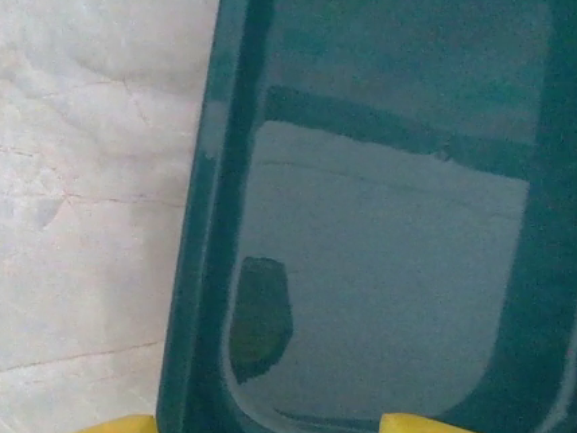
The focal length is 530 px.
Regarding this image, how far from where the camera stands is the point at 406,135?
18.1 centimetres

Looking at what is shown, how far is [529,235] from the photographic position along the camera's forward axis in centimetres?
19.1

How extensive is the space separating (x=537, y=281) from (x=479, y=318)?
0.03 metres

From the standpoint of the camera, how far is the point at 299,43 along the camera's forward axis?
173 mm

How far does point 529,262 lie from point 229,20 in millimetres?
141

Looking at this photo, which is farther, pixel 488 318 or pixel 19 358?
pixel 488 318

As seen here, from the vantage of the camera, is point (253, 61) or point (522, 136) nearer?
point (253, 61)

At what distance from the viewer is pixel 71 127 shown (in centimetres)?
16.2

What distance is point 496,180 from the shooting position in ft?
0.62

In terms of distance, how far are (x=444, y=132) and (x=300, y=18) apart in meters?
0.06

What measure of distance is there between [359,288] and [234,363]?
4.9 centimetres

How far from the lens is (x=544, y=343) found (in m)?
0.19

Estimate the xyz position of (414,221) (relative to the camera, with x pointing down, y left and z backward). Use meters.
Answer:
(0.002, -0.043, -0.183)

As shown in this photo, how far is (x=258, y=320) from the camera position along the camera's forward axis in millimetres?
172

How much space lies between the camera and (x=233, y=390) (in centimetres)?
16.9

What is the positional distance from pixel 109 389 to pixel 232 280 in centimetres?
5.3

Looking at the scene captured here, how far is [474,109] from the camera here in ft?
0.61

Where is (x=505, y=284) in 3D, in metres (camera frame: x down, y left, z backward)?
(0.024, -0.077, -0.190)

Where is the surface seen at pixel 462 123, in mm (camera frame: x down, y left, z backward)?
(-32, -59, -185)

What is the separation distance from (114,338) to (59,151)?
61 millimetres
